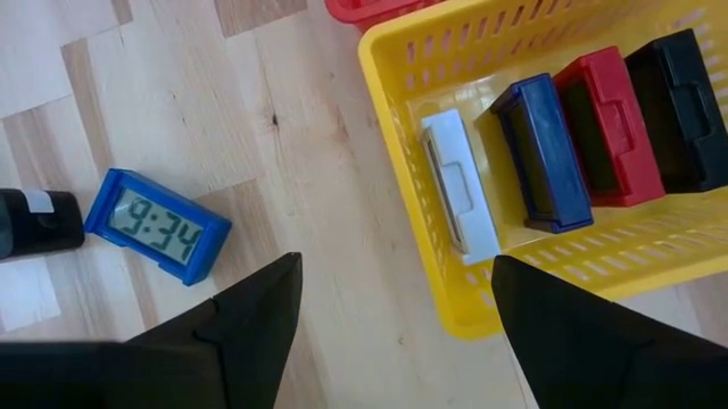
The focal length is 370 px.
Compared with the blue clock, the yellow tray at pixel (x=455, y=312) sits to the right in the photo.
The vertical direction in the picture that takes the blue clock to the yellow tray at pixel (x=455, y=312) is down.
